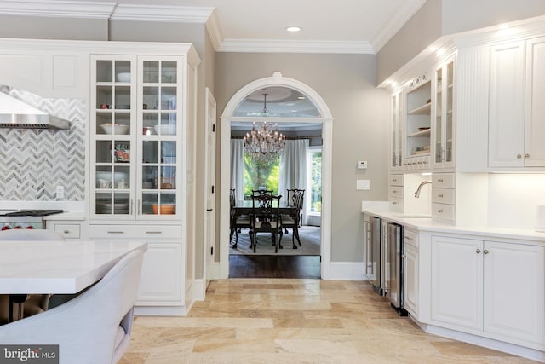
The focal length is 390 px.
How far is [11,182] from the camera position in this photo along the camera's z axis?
3885 millimetres

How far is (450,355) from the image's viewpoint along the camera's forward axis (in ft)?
8.85

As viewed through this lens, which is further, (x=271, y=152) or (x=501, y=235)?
(x=271, y=152)

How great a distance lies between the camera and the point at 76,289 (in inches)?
52.6

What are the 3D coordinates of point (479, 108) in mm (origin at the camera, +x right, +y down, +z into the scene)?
(1615, -573, 3043)

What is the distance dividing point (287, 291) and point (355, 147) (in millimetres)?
1878

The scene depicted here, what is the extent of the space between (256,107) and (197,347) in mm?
6453

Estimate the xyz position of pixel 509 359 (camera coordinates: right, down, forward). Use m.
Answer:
(1.62, 1.21, 2.66)

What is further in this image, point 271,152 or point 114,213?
point 271,152

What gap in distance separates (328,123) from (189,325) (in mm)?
2774

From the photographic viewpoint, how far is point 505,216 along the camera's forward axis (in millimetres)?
3096

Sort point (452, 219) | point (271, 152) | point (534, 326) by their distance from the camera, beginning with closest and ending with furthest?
point (534, 326)
point (452, 219)
point (271, 152)

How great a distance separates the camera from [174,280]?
3375 mm

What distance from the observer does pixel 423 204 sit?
13.8ft

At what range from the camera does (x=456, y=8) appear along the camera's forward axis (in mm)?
2957

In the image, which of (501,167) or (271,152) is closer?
(501,167)

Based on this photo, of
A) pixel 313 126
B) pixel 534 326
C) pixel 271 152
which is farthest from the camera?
pixel 313 126

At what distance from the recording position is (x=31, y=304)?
1943 millimetres

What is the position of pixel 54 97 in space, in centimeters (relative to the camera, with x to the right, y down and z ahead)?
(-189, -73, 338)

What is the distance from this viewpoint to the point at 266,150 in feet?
27.1

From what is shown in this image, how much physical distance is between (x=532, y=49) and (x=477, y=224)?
1357mm

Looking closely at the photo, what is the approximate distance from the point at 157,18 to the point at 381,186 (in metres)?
3.07

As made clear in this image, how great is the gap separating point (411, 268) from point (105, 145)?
9.24 feet
